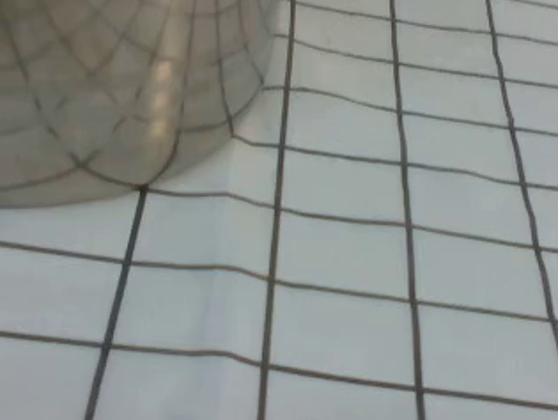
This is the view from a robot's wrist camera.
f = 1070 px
Looking at point (107, 108) and point (456, 101), the camera sits closer to point (107, 108).
In this image, the depth of point (394, 263) is roughly 14.4 inches.
From point (484, 323) to the pot at pixel (13, 18) it is 6.8 inches.
When point (394, 147) and the pot at pixel (13, 18) are compared by camera distance, the farther is point (394, 147).
Between point (107, 108) and point (456, 101), the distance is 6.5 inches.
The camera is separated from point (146, 68) by 13.7 inches.
From where the picture was taken, point (93, 160) is about 14.1 inches away.
In this image, the depth of point (484, 323) is roughly 13.7 inches.
